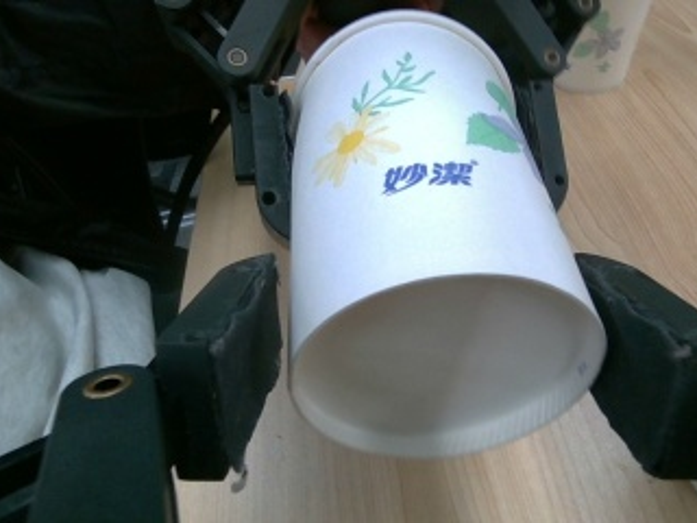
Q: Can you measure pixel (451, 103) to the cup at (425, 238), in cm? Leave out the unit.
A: 3.0
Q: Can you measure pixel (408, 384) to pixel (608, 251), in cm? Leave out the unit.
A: 21.5
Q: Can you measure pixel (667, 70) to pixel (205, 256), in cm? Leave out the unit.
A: 35.6
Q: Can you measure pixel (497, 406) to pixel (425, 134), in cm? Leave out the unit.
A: 4.8
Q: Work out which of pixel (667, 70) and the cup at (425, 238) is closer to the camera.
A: cup at (425, 238)
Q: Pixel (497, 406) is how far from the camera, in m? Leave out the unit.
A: 0.081
